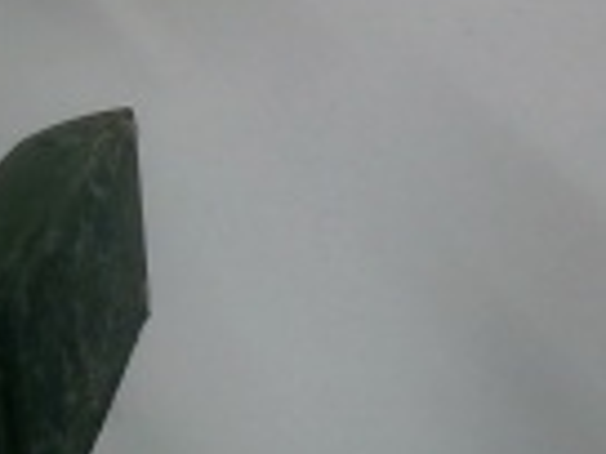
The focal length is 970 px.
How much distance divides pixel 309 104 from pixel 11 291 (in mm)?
142

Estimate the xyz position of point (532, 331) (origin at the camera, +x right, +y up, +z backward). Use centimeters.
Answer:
(4.1, -1.8, -17.2)

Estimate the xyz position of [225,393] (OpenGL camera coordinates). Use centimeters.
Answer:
(-1.4, -3.0, -18.5)

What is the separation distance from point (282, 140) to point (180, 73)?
0.033 meters

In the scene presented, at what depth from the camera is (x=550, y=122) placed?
0.189 meters

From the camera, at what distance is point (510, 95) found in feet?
0.638

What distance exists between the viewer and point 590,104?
0.188 metres

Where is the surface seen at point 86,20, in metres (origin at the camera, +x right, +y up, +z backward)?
(-0.052, 0.051, -0.238)

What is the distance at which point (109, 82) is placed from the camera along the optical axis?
22.7 centimetres

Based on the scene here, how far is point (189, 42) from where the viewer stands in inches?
8.88

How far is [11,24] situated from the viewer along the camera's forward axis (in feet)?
0.805

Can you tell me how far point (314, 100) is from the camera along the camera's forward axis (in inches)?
8.19

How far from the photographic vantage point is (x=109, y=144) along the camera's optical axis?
93mm

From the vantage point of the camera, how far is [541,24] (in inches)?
7.86
